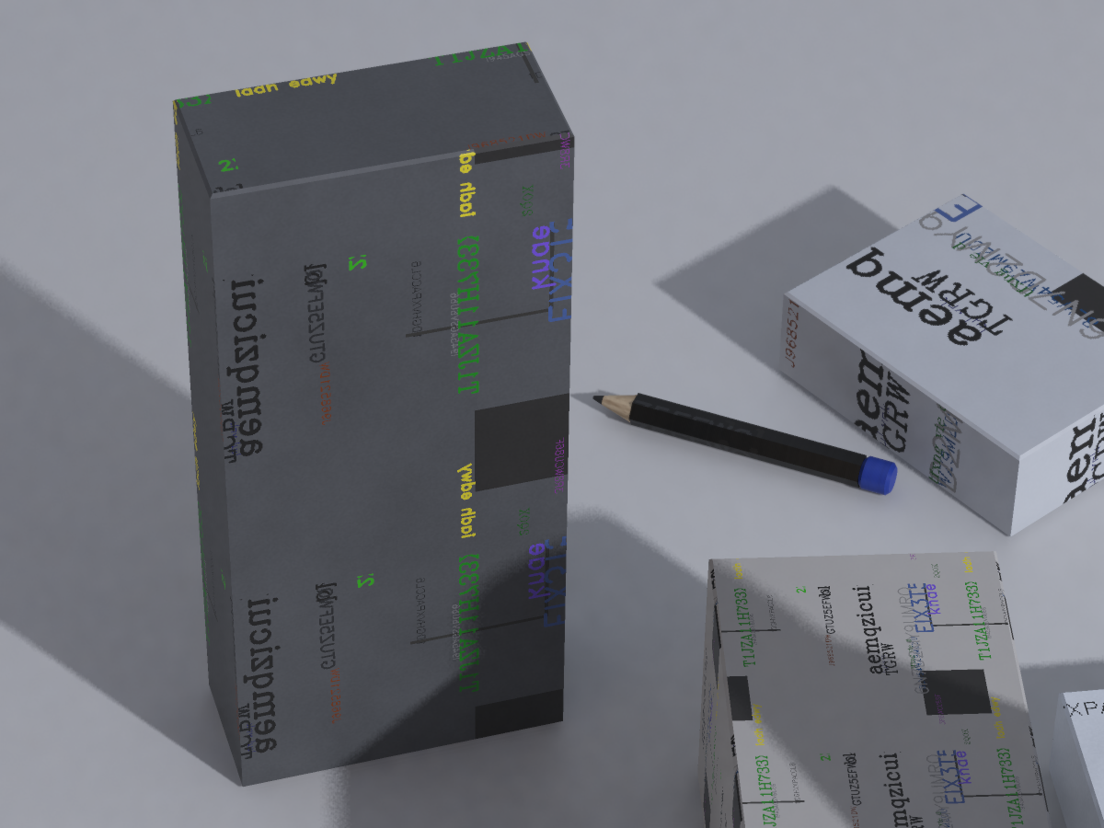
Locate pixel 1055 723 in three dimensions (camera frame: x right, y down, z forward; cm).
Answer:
(12.3, 7.6, 97.8)

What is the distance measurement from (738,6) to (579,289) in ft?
0.484

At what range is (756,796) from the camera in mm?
882

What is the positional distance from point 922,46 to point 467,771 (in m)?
0.336

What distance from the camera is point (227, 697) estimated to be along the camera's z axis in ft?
3.211

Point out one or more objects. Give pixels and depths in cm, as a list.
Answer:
- pencil [754,442]: 107.1 cm

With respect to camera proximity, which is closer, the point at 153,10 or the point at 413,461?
the point at 413,461

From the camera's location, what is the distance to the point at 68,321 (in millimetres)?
1117

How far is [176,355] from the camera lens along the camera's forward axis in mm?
1106

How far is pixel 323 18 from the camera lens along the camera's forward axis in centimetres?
122.8

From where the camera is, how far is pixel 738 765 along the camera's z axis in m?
0.888

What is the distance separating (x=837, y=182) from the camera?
3.836 feet

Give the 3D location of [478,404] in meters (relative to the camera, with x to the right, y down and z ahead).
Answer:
(-0.017, -0.002, 0.923)

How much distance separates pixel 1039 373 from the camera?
106.1cm

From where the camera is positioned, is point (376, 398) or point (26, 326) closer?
point (376, 398)

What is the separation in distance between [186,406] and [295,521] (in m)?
0.168

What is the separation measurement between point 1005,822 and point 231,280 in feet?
0.681

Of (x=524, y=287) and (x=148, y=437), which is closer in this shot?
(x=524, y=287)
